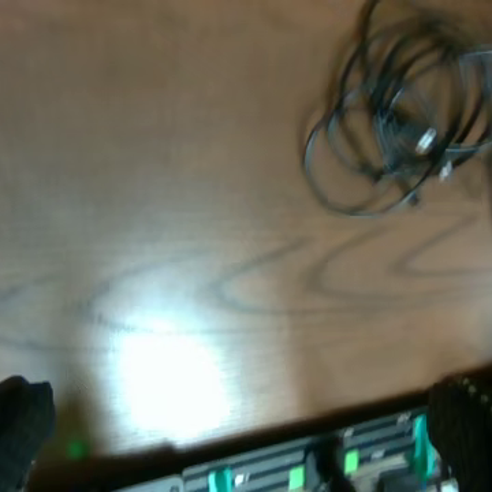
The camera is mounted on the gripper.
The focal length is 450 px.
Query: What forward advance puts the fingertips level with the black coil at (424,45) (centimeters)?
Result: 36.4 centimeters.
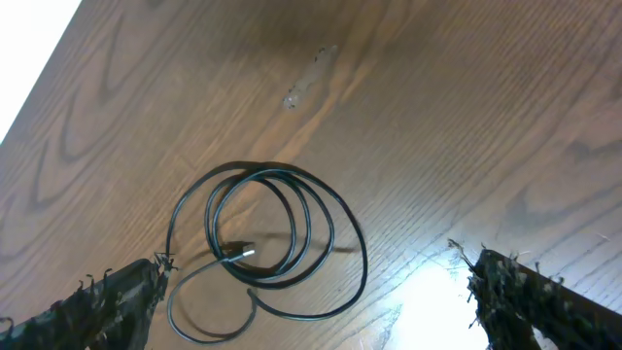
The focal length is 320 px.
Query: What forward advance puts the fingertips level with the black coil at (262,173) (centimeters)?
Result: 24.3 centimeters.
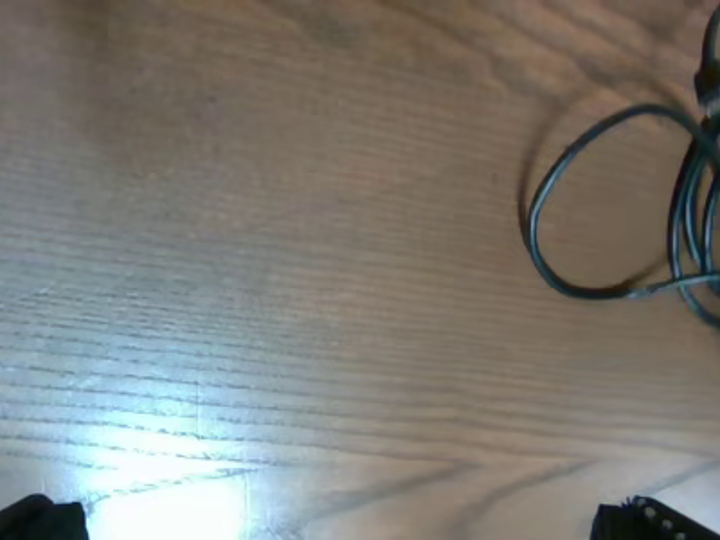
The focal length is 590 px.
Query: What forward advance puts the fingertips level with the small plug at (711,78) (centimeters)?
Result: 23.0 centimeters.
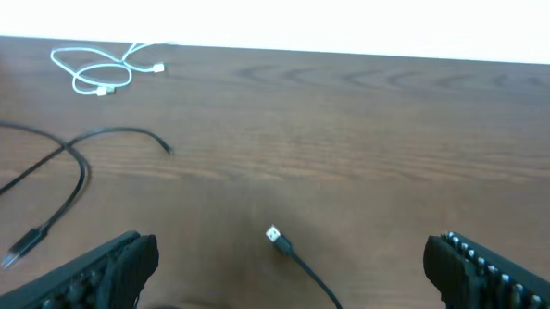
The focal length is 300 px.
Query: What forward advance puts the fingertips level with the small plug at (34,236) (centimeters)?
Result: 16.6 centimeters.
